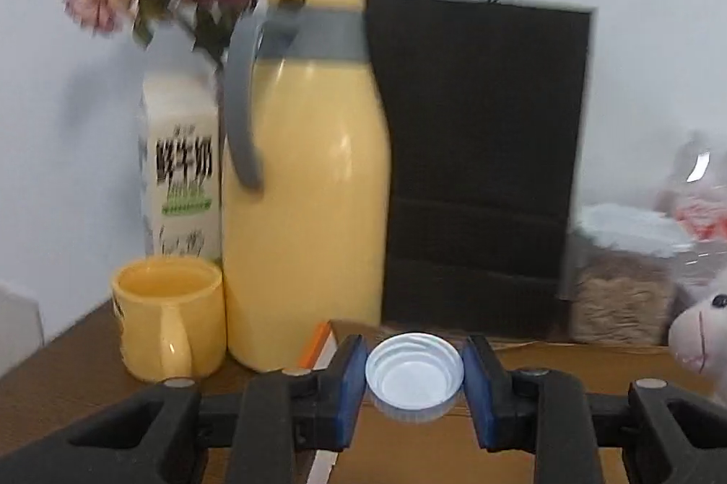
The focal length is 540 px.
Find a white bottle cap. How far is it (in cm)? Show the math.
Position in the image: (414, 373)
Opposite edges: (366, 377), (463, 377)
Size in the image = 463 − 366 = 97 px
Physical size ≈ 2.3 cm
Depth = focal length × physical size ÷ size in the image = 540 × 2.3 ÷ 97 = 12.8 cm
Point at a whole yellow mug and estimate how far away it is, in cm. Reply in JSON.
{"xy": [157, 337], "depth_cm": 36.6}
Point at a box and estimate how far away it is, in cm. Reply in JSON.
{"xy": [177, 110], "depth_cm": 47.5}
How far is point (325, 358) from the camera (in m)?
0.35
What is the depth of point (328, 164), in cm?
39.2
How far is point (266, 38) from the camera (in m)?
0.39
